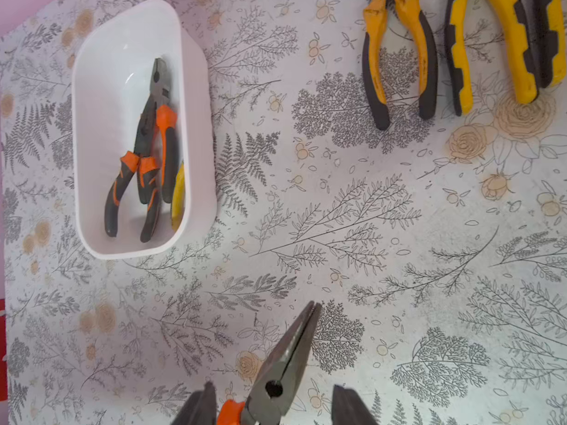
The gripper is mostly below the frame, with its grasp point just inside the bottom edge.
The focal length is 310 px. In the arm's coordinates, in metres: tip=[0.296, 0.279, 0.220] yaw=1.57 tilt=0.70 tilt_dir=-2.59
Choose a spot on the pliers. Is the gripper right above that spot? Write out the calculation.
Pliers: at (421, 34)
Where the gripper would land: (363, 319)
Error right in the picture ≈ 0.058 m
Error up in the picture ≈ 0.224 m
Picture right, in the arm's axes = (cos(yaw), sin(yaw)) = (cos(1.57), sin(1.57)) = (0.001, 1.000)
Picture up, in the arm's axes = (-sin(yaw), cos(yaw)) = (-1.000, 0.001)
Move = error right · picture right + error up · picture up = 0.058 · (0.001, 1.000) + 0.224 · (-1.000, 0.001) = (-0.224, 0.058) m
New position = tip + move = (0.296, 0.279) + (-0.224, 0.058) = (0.072, 0.337) m
Length of the move = √((-0.224)² + 0.058²) = 0.231 m
Lined up (within 0.02 m)? 0.231 ≥ 0.02, so no
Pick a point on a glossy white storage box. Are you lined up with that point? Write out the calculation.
Glossy white storage box: at (143, 34)
Where the gripper would land: (363, 319)
Error right in the picture ≈ -0.238 m
Error up in the picture ≈ 0.302 m
Picture right, in the arm's axes = (cos(yaw), sin(yaw)) = (cos(1.57), sin(1.57)) = (0.001, 1.000)
Picture up, in the arm's axes = (-sin(yaw), cos(yaw)) = (-1.000, 0.001)
Move = error right · picture right + error up · picture up = -0.238 · (0.001, 1.000) + 0.302 · (-1.000, 0.001) = (-0.302, -0.238) m
New position = tip + move = (0.296, 0.279) + (-0.302, -0.238) = (-0.006, 0.041) m
Length of the move = √((-0.302)² + (-0.238)²) = 0.385 m
Lined up (within 0.02 m)? 0.385 ≥ 0.02, so no
